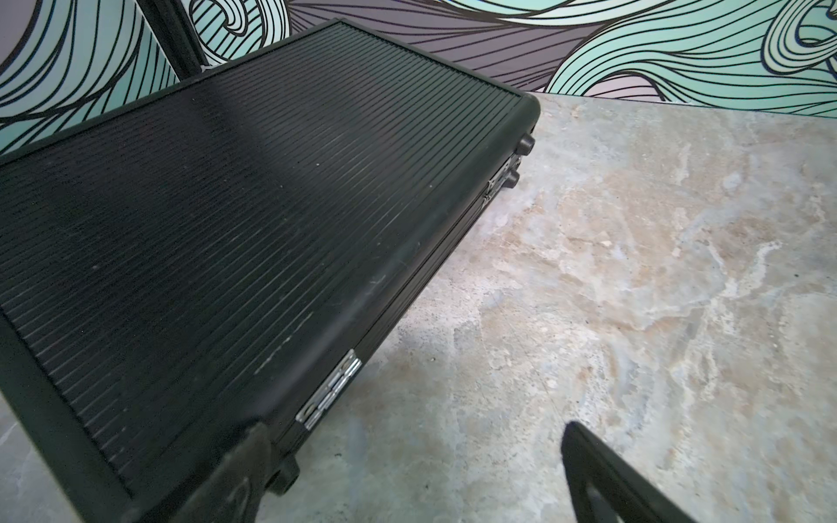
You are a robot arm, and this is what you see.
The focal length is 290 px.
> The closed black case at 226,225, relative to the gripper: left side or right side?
left
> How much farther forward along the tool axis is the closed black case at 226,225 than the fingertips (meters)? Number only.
0.077
